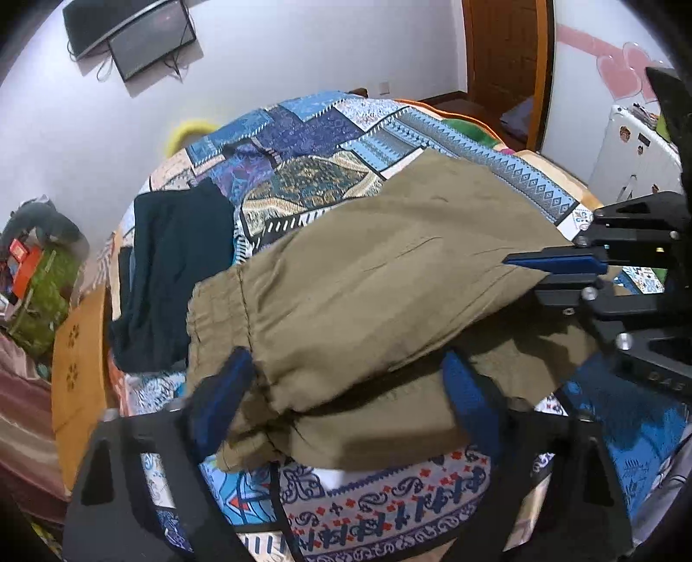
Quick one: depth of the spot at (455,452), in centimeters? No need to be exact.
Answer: 10 centimeters
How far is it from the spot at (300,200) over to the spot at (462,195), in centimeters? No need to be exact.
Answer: 21 centimeters
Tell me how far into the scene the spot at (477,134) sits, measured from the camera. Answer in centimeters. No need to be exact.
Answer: 40 centimeters
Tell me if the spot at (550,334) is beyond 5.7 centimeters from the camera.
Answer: yes
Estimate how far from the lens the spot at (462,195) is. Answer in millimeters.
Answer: 290 millimeters
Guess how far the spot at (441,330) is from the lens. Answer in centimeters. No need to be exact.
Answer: 11 centimeters
